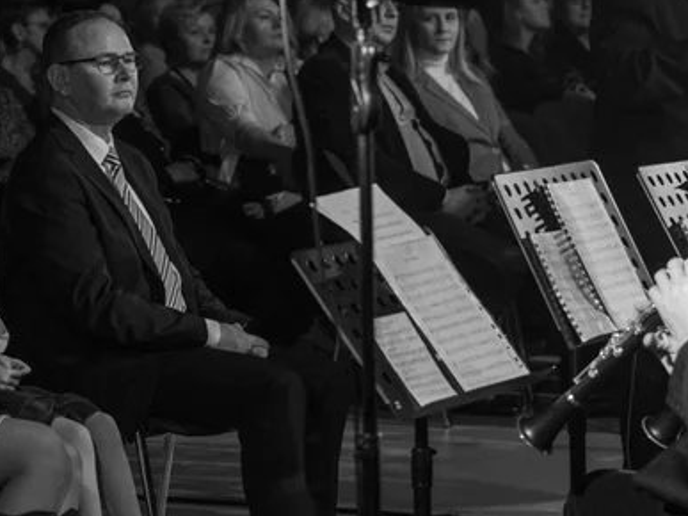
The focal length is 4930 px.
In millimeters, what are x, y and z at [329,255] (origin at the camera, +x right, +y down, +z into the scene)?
(-22, -4, 7775)

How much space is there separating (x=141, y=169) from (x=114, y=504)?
4.50ft

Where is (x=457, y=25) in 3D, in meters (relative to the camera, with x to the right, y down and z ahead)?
(0.36, -0.73, 15.42)

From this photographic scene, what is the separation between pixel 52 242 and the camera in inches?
419

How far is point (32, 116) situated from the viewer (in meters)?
15.3

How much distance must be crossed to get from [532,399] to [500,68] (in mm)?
3175

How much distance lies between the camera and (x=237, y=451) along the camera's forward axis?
50.7ft

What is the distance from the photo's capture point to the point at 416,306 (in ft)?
25.9

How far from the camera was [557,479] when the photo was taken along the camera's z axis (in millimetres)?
13679

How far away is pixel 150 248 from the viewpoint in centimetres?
1108

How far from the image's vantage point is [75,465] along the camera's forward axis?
944 cm

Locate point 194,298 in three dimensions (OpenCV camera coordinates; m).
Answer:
(-0.35, 0.09, 11.43)

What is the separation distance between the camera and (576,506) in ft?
27.6

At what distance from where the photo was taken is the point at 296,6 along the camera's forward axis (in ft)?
53.9
